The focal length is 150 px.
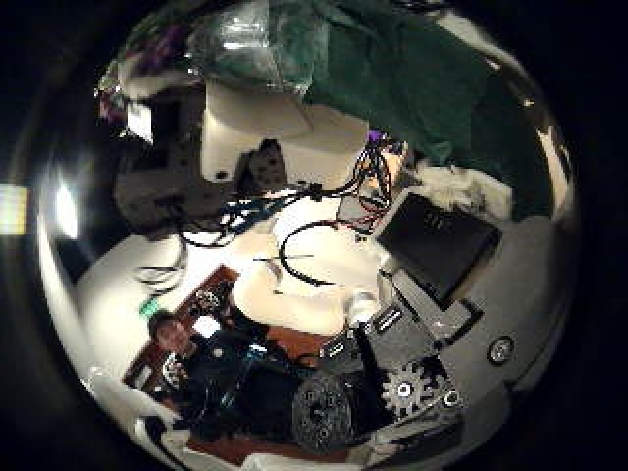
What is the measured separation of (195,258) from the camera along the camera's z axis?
1.54 metres

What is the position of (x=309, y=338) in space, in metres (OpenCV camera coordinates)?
(-0.012, 1.142, 1.378)

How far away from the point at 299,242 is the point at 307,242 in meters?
0.11

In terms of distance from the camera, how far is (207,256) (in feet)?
5.31

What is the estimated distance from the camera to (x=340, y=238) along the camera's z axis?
222.5 centimetres

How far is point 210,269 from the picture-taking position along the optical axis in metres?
1.52

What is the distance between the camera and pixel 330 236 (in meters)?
2.21

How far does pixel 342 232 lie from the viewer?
88.96 inches

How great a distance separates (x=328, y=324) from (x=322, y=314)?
1.22 inches

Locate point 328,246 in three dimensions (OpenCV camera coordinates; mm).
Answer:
(270, 212, 2152)

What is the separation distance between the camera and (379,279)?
2020 millimetres

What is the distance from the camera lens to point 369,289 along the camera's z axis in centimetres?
192.1

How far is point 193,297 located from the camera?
1230mm

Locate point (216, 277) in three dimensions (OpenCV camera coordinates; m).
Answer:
(-1.065, 0.525, 1.484)
